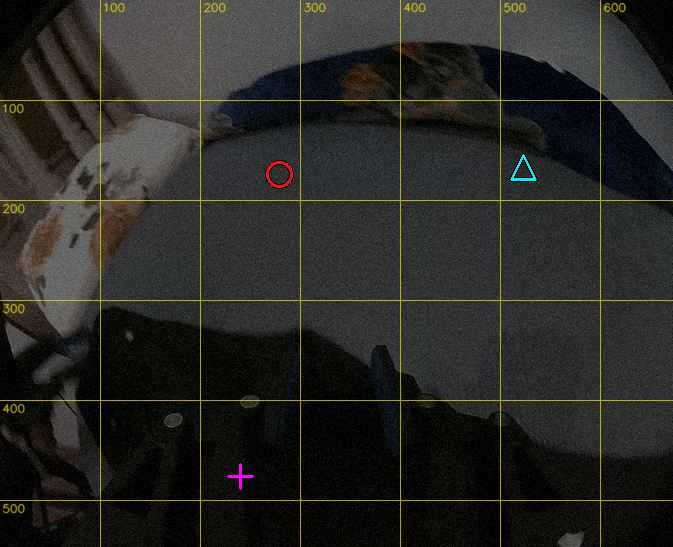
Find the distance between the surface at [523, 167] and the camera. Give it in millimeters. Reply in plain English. Looking through the camera, the surface at [523, 167] is about 221 millimeters away.
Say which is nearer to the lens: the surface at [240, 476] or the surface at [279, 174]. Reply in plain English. Looking at the surface at [240, 476] and the surface at [279, 174], the camera sits closer to the surface at [240, 476].
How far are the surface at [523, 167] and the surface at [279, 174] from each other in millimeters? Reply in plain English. The distance of the surface at [523, 167] from the surface at [279, 174] is about 310 millimeters.
